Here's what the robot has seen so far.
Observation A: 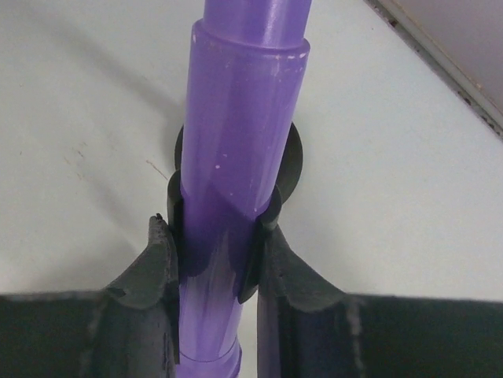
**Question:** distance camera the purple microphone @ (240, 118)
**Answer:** I'd estimate 9.4cm.

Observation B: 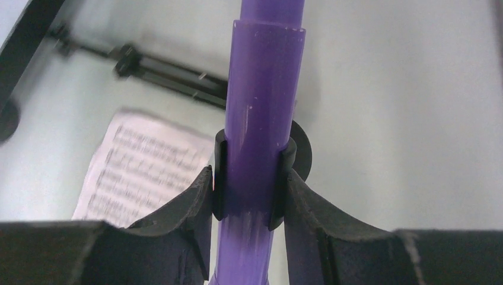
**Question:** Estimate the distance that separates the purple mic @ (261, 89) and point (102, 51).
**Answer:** It comes to 48.5cm.

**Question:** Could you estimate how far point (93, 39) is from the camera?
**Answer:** That's 54.8cm.

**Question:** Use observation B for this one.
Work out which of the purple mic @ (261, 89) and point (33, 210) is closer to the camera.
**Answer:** The purple mic @ (261, 89), it seems.

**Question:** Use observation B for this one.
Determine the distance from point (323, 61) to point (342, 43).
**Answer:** Estimated: 4.9cm.

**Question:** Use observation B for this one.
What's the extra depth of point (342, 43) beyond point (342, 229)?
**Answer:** Something like 38.2cm.

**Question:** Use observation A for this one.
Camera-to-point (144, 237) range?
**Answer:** 30.3cm, roughly.

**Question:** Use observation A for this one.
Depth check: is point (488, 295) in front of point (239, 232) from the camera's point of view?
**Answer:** no

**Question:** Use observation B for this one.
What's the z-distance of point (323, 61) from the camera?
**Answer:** It's about 44.8cm away.

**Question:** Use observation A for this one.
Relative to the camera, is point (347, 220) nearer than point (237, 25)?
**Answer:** no

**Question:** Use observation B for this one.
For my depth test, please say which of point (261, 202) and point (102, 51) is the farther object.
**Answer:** I'd go with point (102, 51).

